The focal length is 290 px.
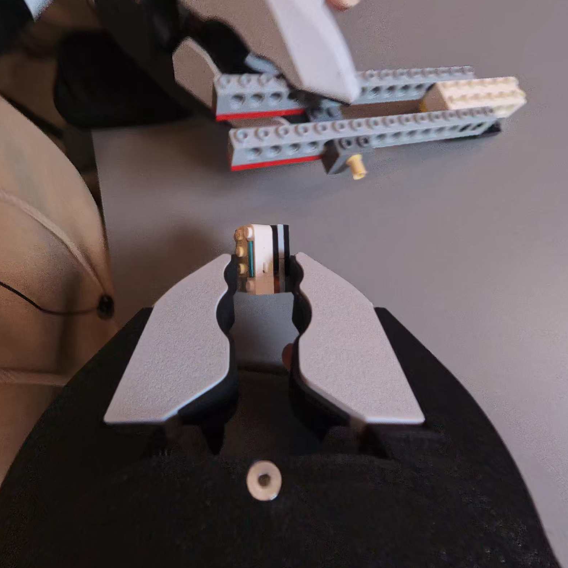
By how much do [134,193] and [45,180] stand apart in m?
0.06

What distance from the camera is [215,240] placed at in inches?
7.98

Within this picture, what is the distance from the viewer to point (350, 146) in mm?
115

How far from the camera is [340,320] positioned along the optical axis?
91 millimetres

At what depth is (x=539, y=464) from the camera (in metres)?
0.14

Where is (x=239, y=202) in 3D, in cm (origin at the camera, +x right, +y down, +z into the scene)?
(-3.2, -5.8, 20.1)

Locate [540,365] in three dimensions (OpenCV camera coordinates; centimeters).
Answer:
(11.9, 3.7, 14.6)

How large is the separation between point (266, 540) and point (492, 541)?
3.4 cm

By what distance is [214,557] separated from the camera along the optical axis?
4.2cm

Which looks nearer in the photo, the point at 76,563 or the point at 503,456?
the point at 76,563

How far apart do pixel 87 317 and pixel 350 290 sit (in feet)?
0.68

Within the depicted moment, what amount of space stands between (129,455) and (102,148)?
0.905 feet

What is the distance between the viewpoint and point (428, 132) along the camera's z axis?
0.14 m

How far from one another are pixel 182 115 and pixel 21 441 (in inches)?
9.43

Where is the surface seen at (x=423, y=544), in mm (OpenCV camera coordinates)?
(20, 38, 45)

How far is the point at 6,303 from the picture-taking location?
0.16 meters

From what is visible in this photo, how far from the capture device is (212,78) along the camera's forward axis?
0.440 ft

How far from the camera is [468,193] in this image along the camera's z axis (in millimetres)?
162

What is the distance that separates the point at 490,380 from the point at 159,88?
0.930 feet
